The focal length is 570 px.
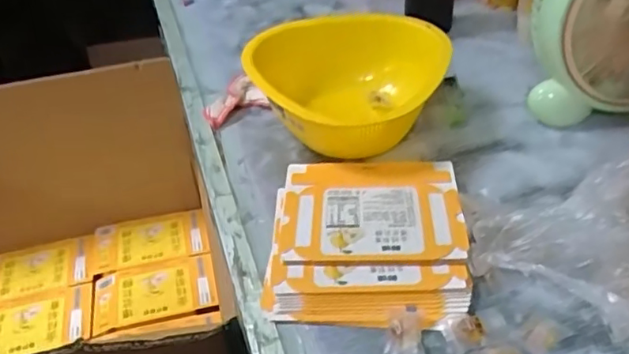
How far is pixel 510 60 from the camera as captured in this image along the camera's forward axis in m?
0.796

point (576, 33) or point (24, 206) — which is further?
point (24, 206)

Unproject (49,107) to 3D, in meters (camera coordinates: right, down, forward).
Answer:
(-0.354, -0.093, 0.756)

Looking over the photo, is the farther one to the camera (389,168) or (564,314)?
(389,168)

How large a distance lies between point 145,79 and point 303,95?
218 mm

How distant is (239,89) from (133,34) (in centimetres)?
100.3

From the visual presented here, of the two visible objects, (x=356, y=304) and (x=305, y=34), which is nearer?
(x=356, y=304)

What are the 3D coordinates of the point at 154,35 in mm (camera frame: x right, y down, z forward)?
(-466, -411, 1648)

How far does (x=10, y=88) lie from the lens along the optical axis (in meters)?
0.717

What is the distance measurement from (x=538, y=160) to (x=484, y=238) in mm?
203

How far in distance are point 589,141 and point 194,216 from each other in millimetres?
589

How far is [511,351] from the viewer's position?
43.4 centimetres

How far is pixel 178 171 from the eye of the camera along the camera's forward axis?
2.952 ft

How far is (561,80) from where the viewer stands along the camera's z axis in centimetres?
65.8

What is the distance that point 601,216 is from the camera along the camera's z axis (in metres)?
0.437

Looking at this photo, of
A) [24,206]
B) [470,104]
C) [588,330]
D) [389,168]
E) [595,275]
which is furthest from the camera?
[24,206]

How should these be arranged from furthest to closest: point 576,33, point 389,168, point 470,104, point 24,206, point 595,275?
1. point 24,206
2. point 470,104
3. point 576,33
4. point 389,168
5. point 595,275

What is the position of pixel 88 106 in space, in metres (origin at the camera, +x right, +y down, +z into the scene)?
(-0.311, -0.097, 0.779)

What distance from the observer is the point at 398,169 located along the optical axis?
1.931ft

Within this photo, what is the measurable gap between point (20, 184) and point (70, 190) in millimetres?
68

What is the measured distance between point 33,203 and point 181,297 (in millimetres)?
272

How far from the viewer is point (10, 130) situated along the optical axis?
2.505ft

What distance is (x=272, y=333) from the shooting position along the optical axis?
472mm
